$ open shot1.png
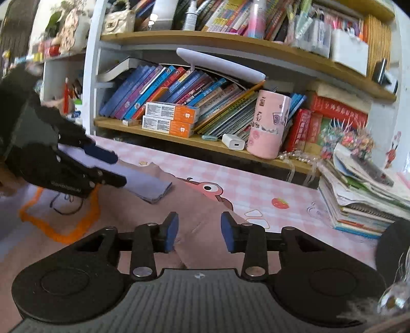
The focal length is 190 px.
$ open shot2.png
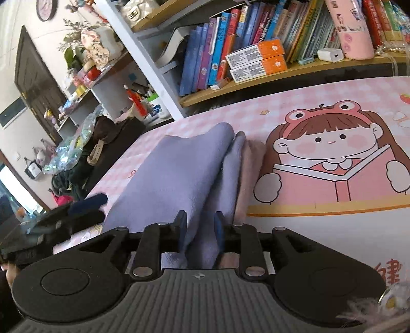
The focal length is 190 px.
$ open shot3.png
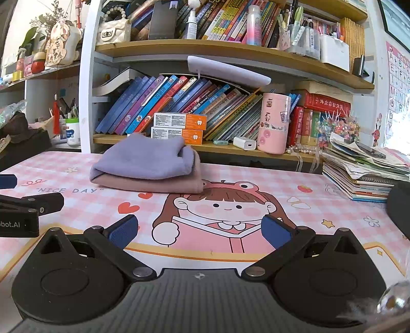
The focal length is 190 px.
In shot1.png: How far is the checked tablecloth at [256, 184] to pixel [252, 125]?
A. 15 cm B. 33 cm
A.

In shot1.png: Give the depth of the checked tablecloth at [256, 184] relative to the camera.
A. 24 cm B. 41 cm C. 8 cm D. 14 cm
B.

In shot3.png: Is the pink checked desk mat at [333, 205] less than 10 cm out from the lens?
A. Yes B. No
B.

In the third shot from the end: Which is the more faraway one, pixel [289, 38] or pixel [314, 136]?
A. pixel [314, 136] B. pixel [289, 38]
A.

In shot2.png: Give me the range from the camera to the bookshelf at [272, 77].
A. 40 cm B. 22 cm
A.

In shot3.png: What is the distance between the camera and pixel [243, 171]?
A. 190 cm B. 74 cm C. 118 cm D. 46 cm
D.

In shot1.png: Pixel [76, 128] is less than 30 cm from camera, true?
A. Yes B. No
A.

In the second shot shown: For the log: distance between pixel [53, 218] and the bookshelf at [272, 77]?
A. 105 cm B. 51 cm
B.

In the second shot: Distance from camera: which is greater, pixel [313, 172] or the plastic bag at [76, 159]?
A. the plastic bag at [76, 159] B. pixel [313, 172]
A.

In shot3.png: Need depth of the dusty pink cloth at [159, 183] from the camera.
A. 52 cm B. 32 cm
B.

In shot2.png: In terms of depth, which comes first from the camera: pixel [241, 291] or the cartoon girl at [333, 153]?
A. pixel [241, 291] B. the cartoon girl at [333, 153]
A.

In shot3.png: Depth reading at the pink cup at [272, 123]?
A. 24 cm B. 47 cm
B.

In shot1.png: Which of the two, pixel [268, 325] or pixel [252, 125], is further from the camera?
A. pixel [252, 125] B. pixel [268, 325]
A.

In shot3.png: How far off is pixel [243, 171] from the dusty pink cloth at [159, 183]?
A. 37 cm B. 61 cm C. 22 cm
C.

